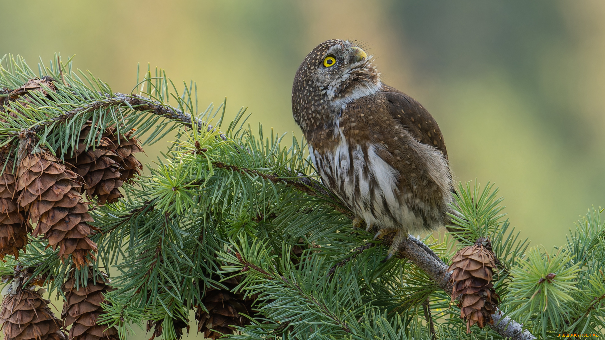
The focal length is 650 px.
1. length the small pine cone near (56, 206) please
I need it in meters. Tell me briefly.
I'd say 0.063 m.
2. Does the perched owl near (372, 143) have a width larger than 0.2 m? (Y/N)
N.
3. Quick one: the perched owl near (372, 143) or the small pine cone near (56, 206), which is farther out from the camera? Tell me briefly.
The perched owl lies farther out.
